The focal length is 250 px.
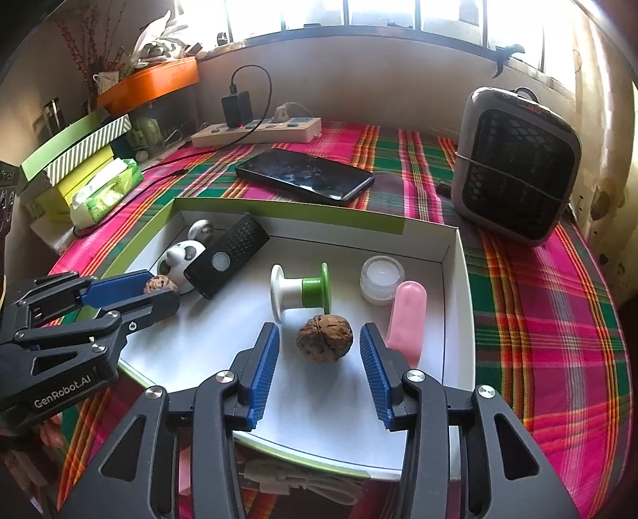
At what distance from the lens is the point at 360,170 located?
255 millimetres

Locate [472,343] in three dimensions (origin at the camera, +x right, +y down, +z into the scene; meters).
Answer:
(0.070, 0.034, 0.091)

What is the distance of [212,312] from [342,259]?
0.322 feet

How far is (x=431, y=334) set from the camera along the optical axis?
0.436 ft

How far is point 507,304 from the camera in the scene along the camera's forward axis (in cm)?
14.2

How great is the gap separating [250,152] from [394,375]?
14.46 inches

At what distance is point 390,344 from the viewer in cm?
11.0

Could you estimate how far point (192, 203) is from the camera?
19.7cm

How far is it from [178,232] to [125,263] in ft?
0.22

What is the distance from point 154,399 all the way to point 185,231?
189 millimetres

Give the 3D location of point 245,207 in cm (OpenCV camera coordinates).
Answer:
(-5.7, -4.7, 18.3)

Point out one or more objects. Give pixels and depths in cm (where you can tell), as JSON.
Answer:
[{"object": "grey heater", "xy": [514, 165], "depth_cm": 13.7}, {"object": "black remote", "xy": [229, 257], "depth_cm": 16.0}, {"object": "pink tube", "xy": [406, 319], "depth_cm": 11.6}, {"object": "black phone", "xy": [304, 175], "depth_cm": 25.1}, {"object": "white box lid", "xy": [319, 430], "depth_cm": 10.3}, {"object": "small clear jar", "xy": [382, 278]}]

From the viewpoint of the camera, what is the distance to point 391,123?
41.7 cm

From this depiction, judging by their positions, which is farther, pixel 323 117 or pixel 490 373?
pixel 323 117

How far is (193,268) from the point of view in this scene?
0.14m

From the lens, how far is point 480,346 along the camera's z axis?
12.5cm

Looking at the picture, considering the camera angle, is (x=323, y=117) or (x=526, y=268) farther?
(x=323, y=117)

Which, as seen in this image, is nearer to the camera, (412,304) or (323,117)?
(412,304)
